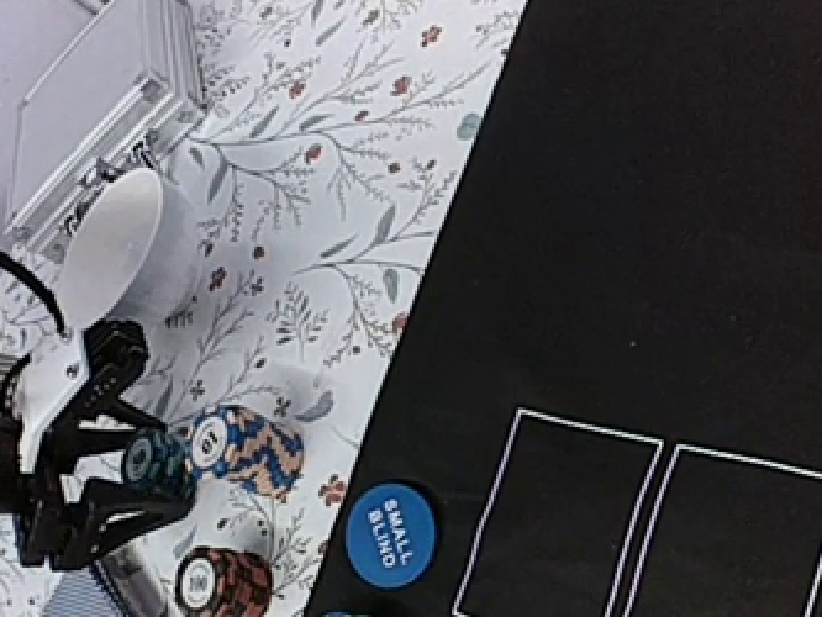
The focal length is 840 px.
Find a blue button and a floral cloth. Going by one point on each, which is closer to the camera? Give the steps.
Blue button: pixel (391, 529), depth ≈ 38.5 cm
Floral cloth: pixel (354, 40), depth ≈ 55.5 cm
Comparison: 38.5 < 55.5
Answer: blue button
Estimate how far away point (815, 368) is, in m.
0.303
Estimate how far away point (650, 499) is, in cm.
32.6
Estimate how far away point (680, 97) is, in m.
0.376
